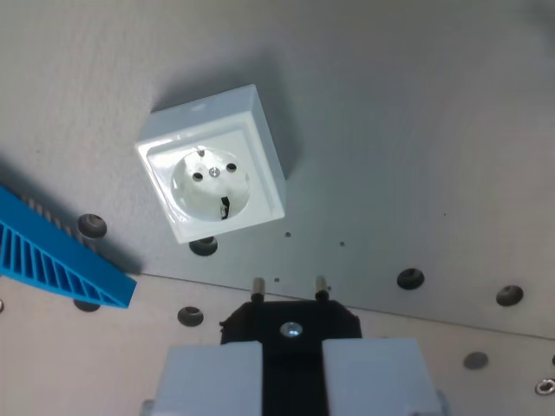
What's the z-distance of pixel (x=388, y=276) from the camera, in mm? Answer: 355 millimeters
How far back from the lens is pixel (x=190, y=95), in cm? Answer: 29.6 centimeters
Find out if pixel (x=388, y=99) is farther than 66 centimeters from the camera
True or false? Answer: false
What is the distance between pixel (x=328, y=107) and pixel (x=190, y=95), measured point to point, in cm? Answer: 7.7 centimeters
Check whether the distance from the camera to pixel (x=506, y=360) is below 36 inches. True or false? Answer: true
